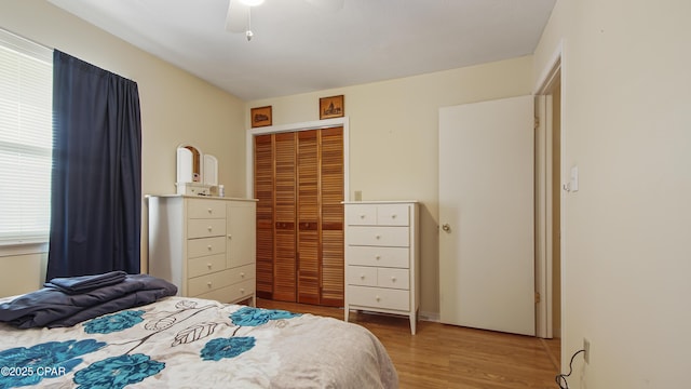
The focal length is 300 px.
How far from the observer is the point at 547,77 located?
85.1 inches

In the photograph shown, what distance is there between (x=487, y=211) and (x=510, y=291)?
0.70 m

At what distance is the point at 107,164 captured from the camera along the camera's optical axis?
2.22m

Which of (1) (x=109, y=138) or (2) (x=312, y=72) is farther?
(2) (x=312, y=72)

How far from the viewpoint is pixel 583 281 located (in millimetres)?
1457

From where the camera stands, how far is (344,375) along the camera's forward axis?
89 cm

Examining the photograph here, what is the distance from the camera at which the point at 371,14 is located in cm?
210

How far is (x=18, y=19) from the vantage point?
1.82m

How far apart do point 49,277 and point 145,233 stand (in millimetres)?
714

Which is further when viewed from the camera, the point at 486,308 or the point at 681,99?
the point at 486,308

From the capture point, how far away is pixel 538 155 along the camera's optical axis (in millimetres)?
2535

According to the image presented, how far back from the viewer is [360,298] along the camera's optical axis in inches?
109

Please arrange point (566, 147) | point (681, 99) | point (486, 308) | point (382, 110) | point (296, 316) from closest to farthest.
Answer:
point (681, 99)
point (296, 316)
point (566, 147)
point (486, 308)
point (382, 110)

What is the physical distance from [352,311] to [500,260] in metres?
1.53

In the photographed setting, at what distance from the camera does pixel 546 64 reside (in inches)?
84.7

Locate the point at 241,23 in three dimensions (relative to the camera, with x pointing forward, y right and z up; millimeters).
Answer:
(1754, -613, 1006)

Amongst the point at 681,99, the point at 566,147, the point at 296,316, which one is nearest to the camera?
the point at 681,99

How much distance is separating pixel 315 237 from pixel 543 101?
255 centimetres

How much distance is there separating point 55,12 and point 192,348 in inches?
96.3

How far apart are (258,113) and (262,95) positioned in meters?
0.24

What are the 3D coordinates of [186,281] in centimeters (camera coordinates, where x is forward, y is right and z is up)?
(239, -128, -70)

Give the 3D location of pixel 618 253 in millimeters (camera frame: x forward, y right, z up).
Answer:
(1127, 1030, -222)

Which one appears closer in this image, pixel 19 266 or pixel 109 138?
pixel 19 266
